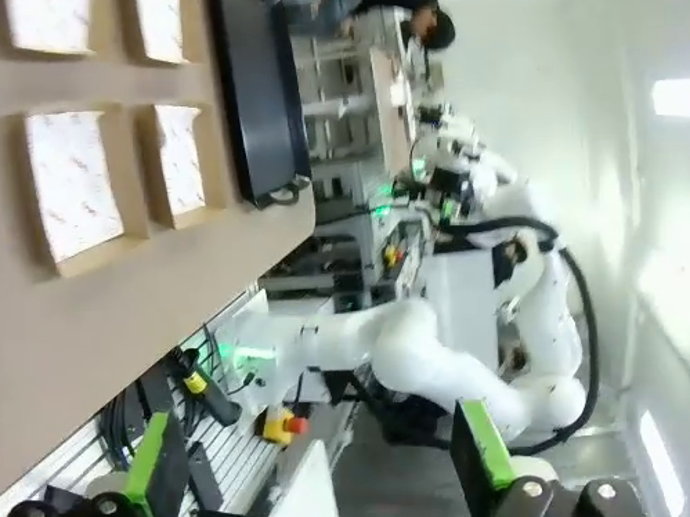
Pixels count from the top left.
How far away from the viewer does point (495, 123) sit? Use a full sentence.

The depth of point (495, 123) is 4462 mm.

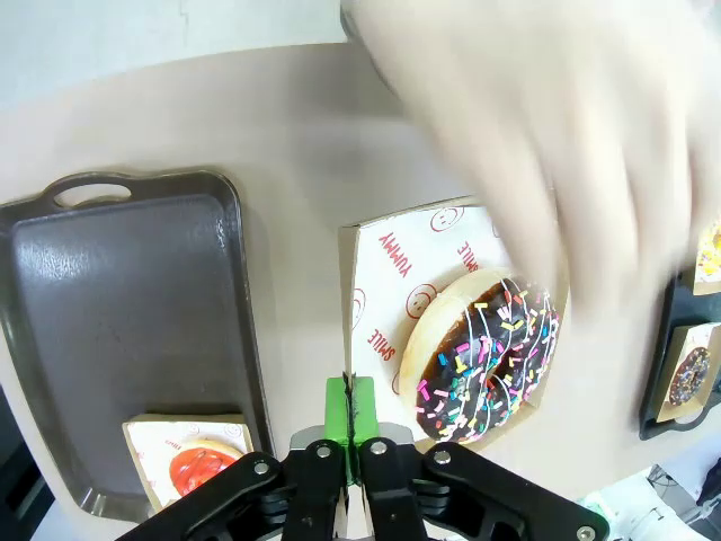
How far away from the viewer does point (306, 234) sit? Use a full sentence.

The depth of point (306, 234) is 352 mm.

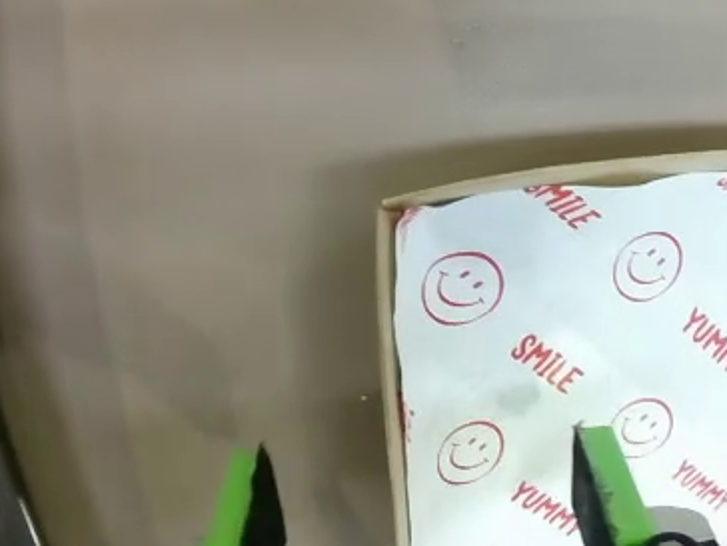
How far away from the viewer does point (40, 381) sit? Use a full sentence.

The depth of point (40, 381) is 165 mm.

